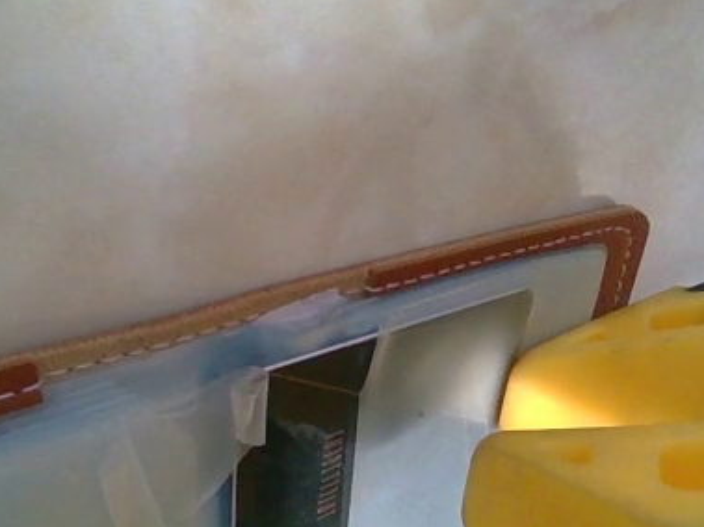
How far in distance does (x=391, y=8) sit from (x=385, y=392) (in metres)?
0.048

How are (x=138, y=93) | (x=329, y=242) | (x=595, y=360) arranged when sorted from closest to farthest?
(x=138, y=93)
(x=329, y=242)
(x=595, y=360)

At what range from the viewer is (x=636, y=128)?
12.3cm

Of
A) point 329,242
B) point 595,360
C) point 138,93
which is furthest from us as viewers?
point 595,360

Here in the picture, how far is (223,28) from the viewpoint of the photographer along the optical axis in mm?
75

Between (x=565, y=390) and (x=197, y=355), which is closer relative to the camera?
(x=197, y=355)

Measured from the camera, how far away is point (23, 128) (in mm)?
67

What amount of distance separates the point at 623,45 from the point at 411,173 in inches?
1.60

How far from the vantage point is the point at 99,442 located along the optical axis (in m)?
0.077

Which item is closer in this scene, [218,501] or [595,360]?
[218,501]

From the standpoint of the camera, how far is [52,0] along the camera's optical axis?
65 millimetres

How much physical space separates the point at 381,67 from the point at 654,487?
55mm

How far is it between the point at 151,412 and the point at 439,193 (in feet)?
0.159

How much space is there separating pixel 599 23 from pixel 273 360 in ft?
0.217

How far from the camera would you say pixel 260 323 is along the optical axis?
89 mm

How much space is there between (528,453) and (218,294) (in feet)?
0.135

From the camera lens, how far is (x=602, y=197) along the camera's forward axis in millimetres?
125

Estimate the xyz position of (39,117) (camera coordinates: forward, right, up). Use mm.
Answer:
(67, -29, 13)

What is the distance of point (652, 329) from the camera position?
0.404 ft

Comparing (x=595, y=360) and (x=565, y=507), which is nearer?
(x=565, y=507)

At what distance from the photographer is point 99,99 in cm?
7.0

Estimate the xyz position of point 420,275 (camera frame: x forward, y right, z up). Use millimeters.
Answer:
(102, 9, -2)

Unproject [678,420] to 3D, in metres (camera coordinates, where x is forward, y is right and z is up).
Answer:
(0.114, 0.051, -0.024)
